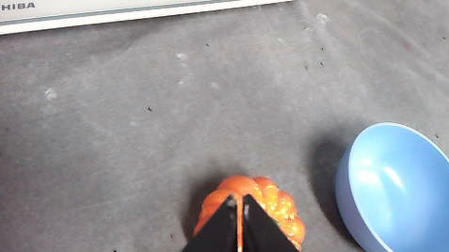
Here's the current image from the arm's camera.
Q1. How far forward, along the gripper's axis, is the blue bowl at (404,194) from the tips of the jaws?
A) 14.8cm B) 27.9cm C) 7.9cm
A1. B

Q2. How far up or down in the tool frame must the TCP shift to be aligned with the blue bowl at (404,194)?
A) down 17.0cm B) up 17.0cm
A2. A

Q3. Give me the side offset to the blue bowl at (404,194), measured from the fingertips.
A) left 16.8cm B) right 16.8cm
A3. B

